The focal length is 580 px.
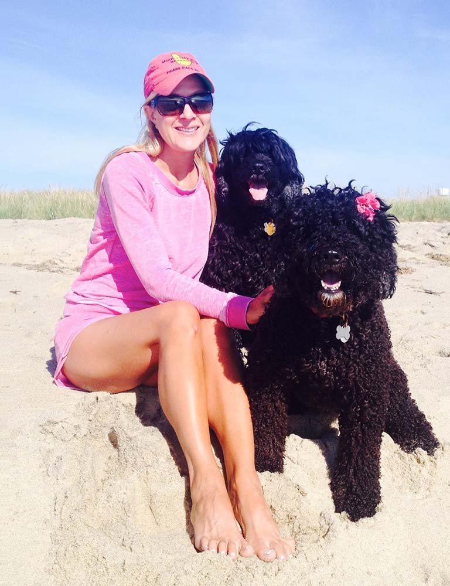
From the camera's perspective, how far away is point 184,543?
95.4 inches

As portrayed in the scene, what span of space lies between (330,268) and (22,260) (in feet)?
22.1

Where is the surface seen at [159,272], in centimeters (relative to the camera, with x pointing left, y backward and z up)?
(34, -303, 11)

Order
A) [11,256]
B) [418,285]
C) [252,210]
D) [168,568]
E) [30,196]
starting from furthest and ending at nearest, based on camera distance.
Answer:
[30,196]
[11,256]
[418,285]
[252,210]
[168,568]

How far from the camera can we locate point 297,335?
2.76 meters

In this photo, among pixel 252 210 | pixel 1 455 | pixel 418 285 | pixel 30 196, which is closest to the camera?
pixel 1 455

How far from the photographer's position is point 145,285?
10.1ft

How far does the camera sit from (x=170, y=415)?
9.07ft

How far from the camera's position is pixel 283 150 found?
4312 mm

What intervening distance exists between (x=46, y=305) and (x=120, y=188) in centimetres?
301

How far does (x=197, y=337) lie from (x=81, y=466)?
830mm

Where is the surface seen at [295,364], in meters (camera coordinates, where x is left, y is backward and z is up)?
(-0.34, -2.77, -0.34)

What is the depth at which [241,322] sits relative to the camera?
2980 millimetres

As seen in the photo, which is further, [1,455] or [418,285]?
[418,285]

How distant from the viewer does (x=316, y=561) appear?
7.63ft

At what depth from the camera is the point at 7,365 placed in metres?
3.94

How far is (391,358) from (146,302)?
56.8 inches

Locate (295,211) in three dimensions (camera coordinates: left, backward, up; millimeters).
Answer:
(-321, -2619, 372)

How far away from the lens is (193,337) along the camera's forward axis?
2826mm

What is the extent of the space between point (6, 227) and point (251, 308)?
7.92 meters

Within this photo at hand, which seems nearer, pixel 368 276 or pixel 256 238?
pixel 368 276

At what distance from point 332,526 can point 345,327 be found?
0.88 m
